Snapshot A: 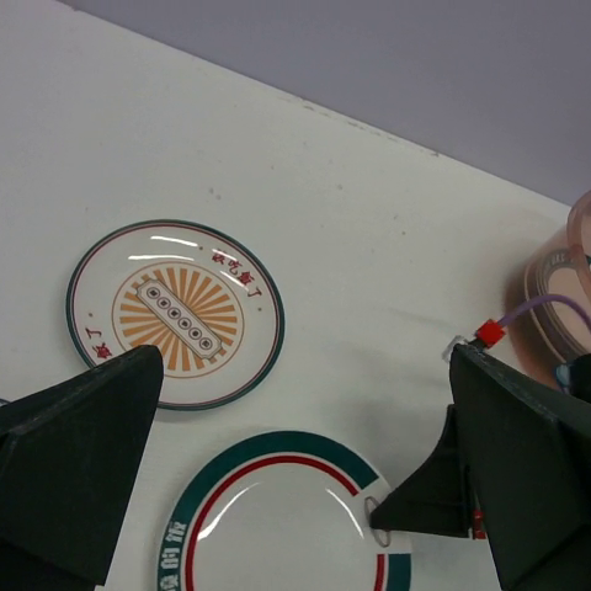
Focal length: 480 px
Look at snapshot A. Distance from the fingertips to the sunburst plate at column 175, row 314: 338 millimeters.
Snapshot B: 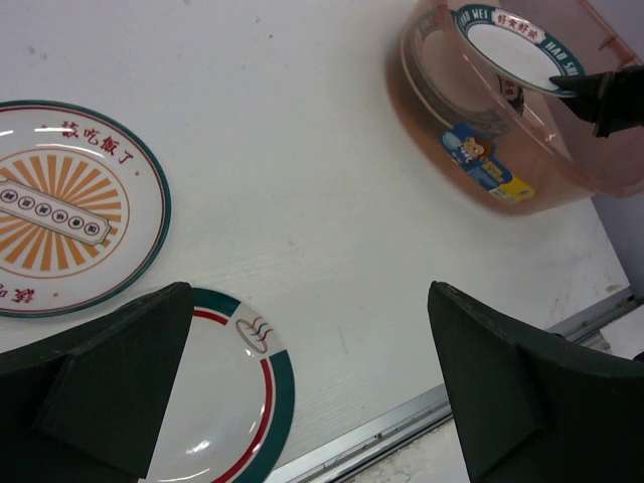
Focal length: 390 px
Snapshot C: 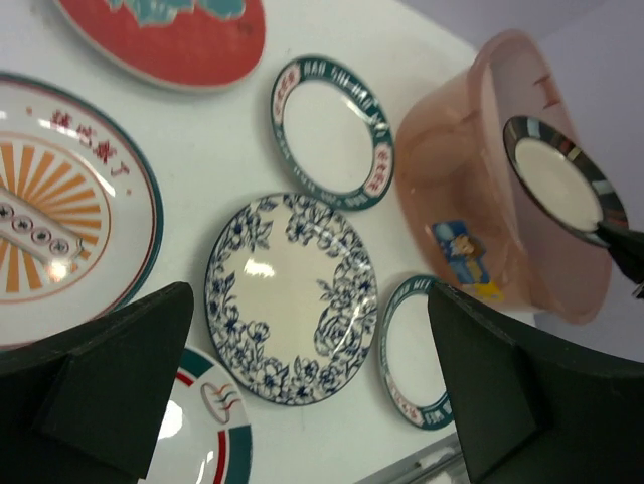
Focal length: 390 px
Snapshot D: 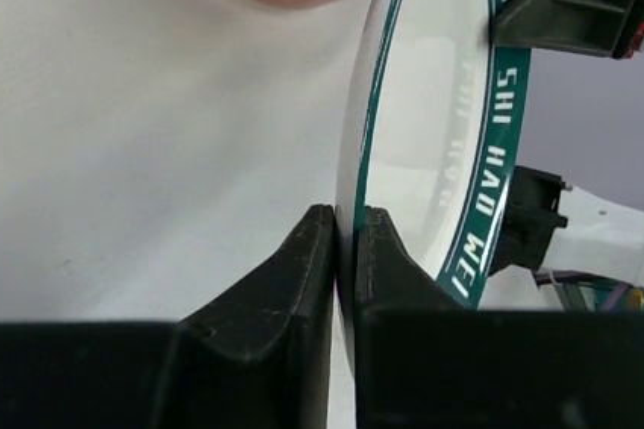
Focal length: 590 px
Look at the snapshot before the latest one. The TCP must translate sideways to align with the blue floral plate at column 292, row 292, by 29 millimeters to the left.
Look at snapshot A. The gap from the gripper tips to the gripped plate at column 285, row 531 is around 311 millimeters.
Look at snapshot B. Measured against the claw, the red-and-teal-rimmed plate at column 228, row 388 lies left.
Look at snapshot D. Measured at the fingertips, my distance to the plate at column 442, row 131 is 114 millimeters.
